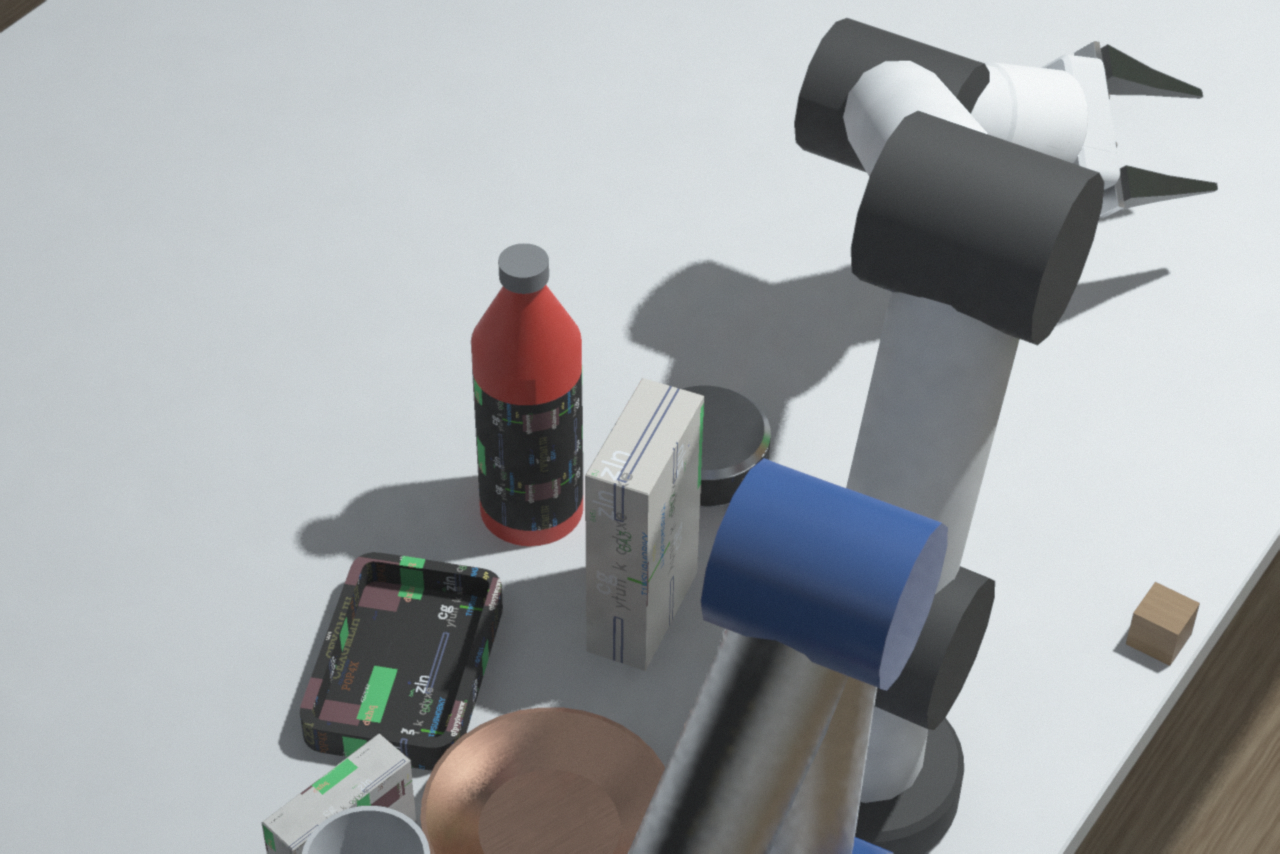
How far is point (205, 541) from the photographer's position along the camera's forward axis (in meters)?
1.601

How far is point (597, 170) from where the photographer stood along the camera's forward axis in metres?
1.859

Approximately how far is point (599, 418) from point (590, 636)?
0.667ft

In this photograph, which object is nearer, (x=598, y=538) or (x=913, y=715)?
(x=913, y=715)

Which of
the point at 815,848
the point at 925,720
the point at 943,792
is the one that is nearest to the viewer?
the point at 815,848

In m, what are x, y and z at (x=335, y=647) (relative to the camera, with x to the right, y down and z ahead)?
(-0.185, 0.134, 1.517)

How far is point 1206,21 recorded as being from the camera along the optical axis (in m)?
1.993

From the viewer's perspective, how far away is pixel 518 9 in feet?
6.549

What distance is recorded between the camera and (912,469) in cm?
127.0

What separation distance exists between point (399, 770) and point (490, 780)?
8.9 cm

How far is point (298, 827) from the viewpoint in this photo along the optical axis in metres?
1.360

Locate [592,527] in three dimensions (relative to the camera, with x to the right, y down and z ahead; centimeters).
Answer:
(-2.8, 5.9, 145.5)

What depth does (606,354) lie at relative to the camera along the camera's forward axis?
172.4 cm

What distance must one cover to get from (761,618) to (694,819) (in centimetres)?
11.5

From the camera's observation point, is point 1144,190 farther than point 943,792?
Yes

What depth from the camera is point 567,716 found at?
1481 mm

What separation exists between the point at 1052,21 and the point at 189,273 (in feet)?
2.356
